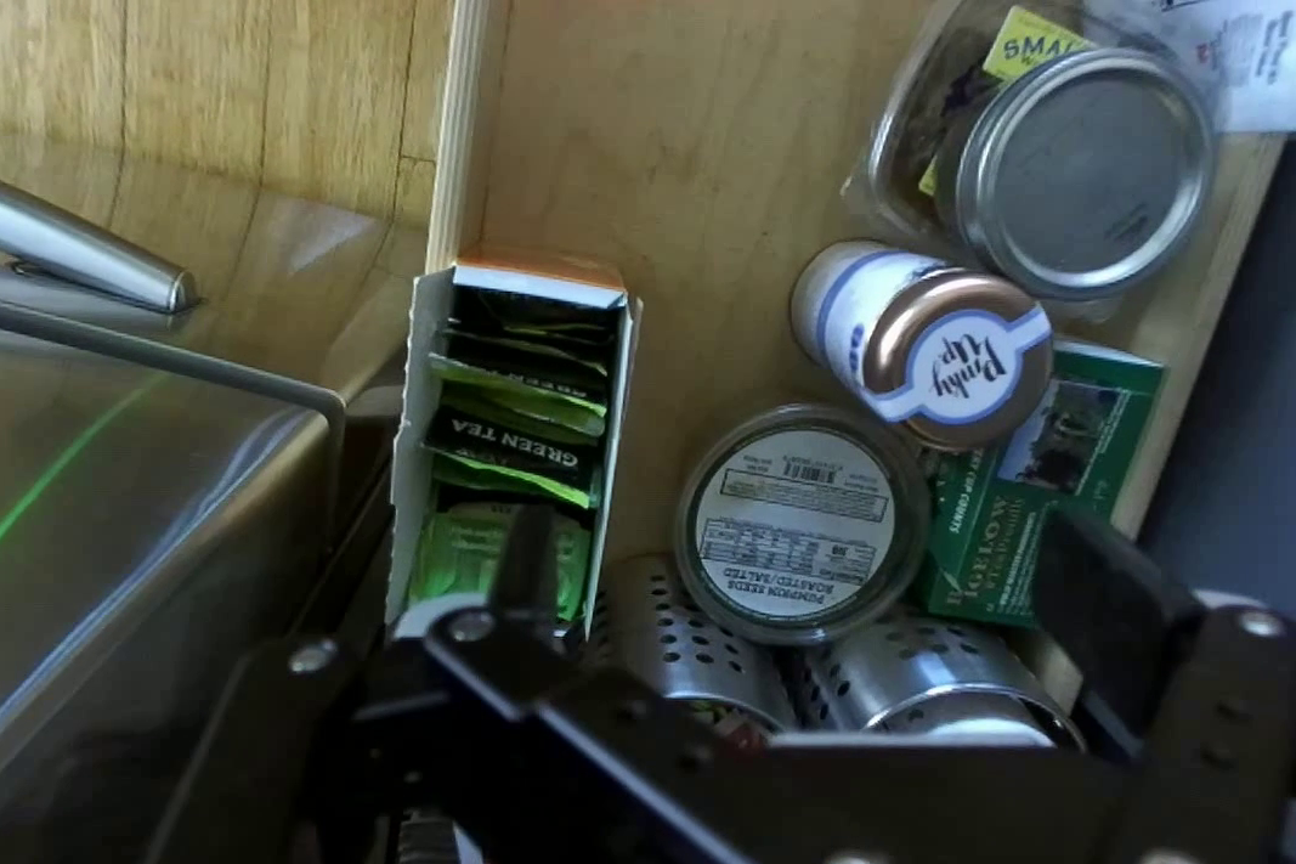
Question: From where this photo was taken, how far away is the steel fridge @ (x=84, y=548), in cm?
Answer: 23.7

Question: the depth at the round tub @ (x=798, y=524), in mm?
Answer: 419

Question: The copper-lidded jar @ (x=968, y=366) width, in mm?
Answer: 60

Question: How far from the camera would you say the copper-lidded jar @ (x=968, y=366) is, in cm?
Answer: 32.1

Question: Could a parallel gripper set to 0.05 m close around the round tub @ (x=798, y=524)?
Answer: No

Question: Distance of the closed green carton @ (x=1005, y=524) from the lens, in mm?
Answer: 403

